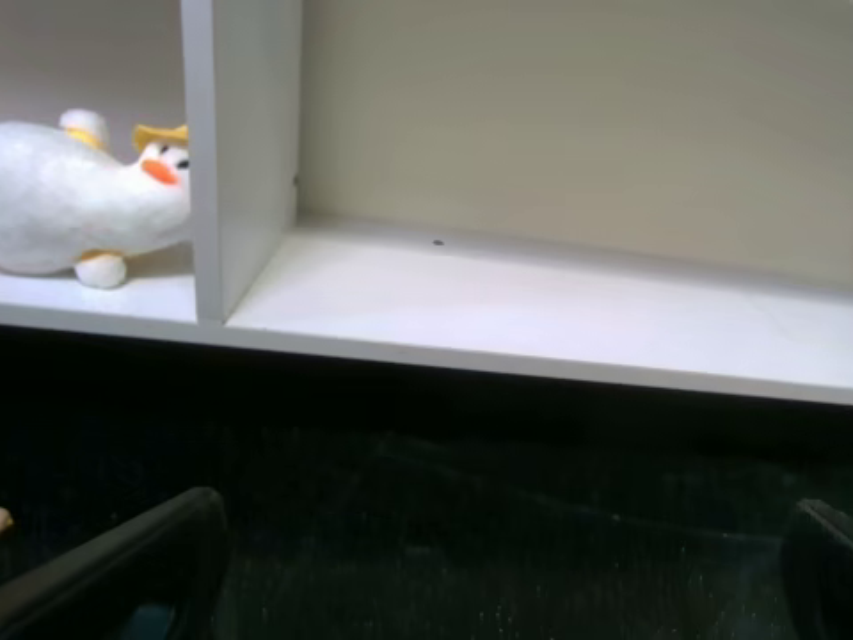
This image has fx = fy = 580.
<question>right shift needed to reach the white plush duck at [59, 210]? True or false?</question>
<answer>False.</answer>
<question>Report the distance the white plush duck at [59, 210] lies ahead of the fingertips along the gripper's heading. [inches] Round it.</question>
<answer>8 in.</answer>
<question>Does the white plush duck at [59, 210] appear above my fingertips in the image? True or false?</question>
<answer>True.</answer>
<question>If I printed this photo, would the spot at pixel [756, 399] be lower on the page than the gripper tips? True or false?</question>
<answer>False.</answer>
